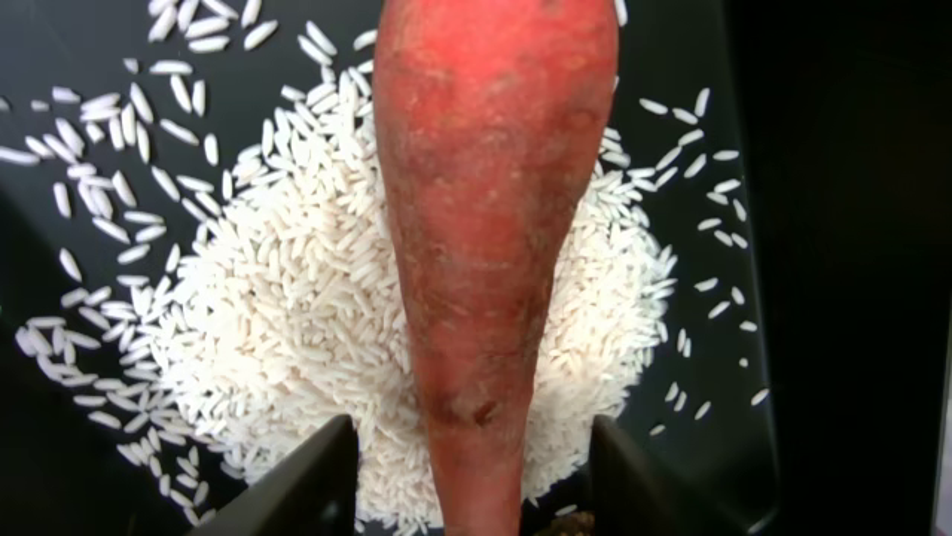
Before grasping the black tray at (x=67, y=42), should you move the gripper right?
No.
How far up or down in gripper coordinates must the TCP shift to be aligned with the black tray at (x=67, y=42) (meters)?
0.071 up
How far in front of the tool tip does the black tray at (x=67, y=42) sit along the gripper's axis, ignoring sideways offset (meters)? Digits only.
0.020
